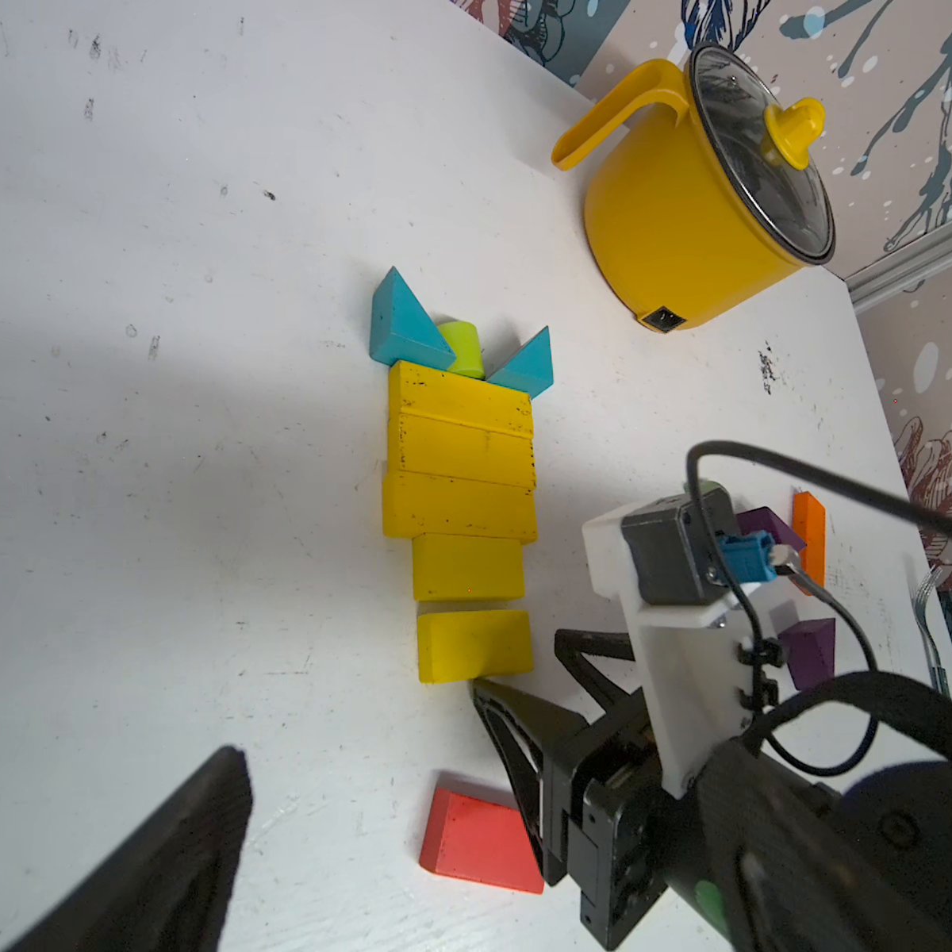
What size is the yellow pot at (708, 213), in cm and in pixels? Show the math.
Real size: about 16.8 cm
Edges: (648, 62), (762, 290)
Apparent size = sqrt((762 - 648)^2 + (290 - 62)^2) = 255 px
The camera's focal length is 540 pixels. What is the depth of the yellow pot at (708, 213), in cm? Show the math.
Distance from the camera = focal length * real size / apparent size = 540 * 16.8 / 255 = 35.6 cm
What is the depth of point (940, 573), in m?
0.692
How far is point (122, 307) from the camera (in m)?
0.237
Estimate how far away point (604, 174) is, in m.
0.430
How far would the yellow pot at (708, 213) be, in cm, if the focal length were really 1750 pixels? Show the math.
Distance from the camera = focal length * real size / apparent size = 1750 * 16.8 / 255 = 115.3 cm
